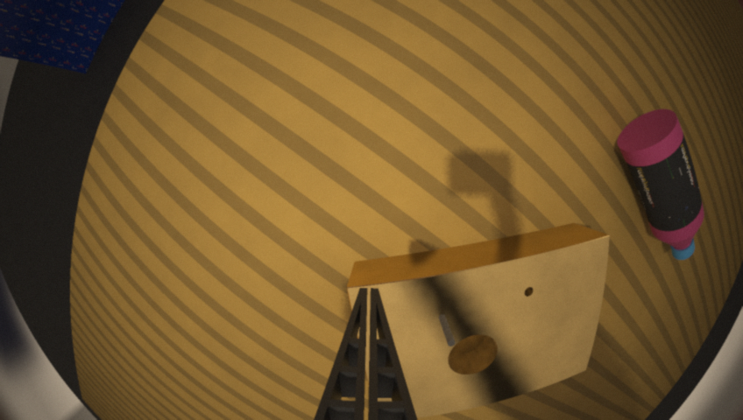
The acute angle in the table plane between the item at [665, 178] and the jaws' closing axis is 47°.
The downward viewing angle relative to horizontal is 81°.
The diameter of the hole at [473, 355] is 36 mm.
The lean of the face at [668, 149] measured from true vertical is 61°.
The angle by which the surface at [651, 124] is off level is 90°.
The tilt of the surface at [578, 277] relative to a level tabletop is 0°.
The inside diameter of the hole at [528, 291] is 7 mm.
